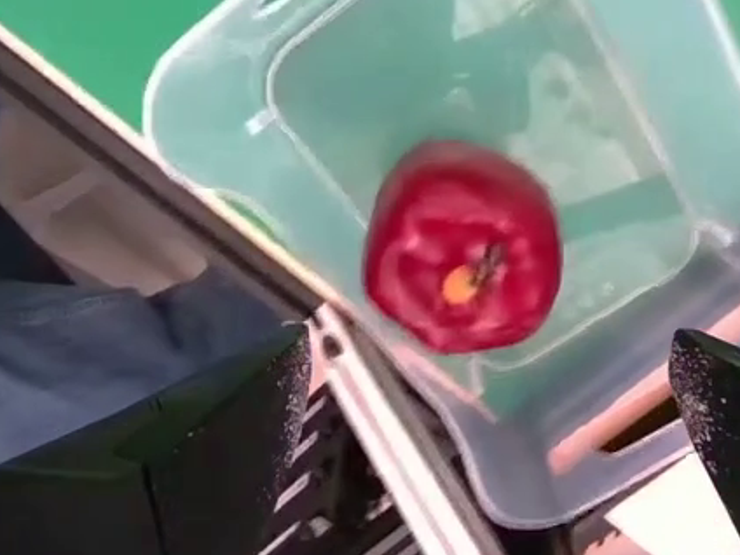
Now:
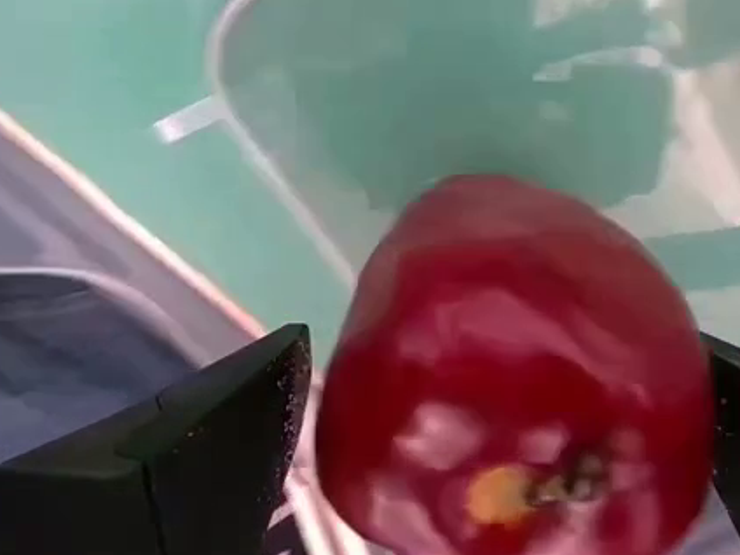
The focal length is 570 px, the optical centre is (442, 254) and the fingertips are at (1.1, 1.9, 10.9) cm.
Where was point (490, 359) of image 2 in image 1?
[447, 212]
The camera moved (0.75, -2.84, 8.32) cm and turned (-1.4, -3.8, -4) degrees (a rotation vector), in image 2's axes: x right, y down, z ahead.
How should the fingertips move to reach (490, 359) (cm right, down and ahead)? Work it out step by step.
Same point in image 1: (447, 212)
Lens distortion: small
With the camera's turn undone = (447, 212) rotated by (1.4, 3.8, 4) degrees = (488, 200)
Shift in y = 200 - 359 = -159 px
Pixels from centre = 200 - 254 = -54 px
Depth = (focal length × move down - pixels from centre × move ahead) / shift = (570 × (-2.84) - (-54) × 8.32) / (-159) = (-1618.8 - (-449.28)) / (-159) = -1169.52 / (-159) = 7.4 cm
Right of the camera = (x - centre x) × depth / focal length = (490 - 442) × 7.4 / 570 = 0.6 cm
Down from the camera = (y - centre y) × depth / focal length = (359 - 254) × 7.4 / 570 = 1.4 cm
From the fingertips = (right, down, depth) - fingertips = (0.6, 1.4, 7.4) - (1.1, 1.9, 10.9) = (-0.5, -0.5, -3.5) cm
Would the fingertips close on that exact spot? maybe
